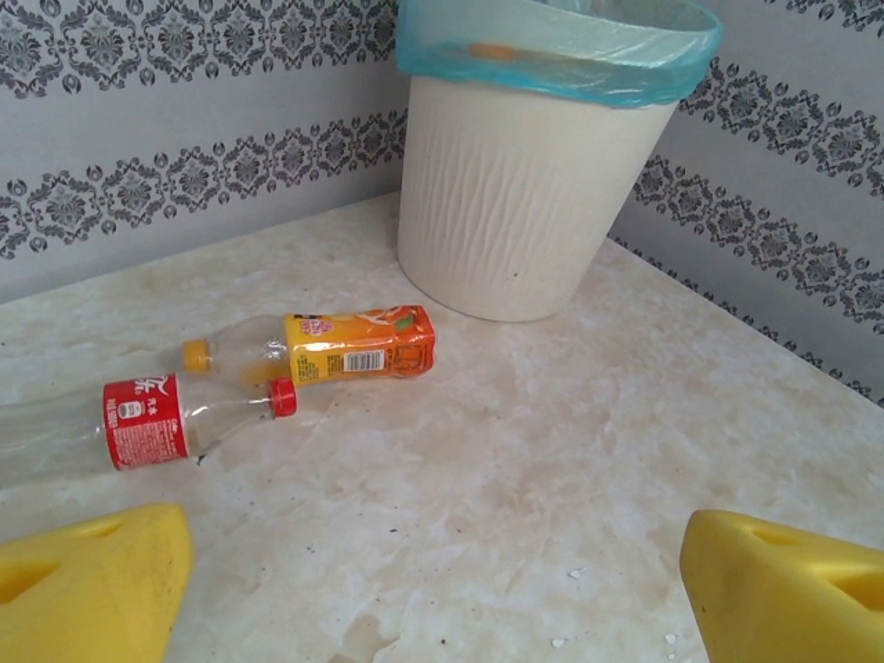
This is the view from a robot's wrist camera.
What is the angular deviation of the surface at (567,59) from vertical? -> about 0°
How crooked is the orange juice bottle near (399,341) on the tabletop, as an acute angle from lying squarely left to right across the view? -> about 6°
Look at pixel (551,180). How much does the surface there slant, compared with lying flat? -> about 85°
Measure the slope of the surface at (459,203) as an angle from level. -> about 85°
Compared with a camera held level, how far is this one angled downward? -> about 41°
